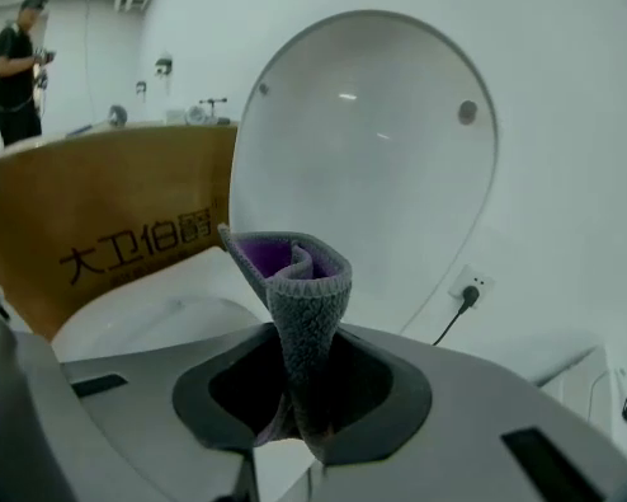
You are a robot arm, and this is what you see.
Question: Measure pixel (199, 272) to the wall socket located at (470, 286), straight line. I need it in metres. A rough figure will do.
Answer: It's about 0.58 m.

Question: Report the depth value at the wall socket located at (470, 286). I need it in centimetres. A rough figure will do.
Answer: The camera is 37 cm from the wall socket located at (470, 286).

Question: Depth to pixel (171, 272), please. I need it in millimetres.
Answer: 306 mm.

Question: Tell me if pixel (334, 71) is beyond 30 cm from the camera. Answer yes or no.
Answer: no

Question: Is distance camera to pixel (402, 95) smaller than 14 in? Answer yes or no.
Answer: yes

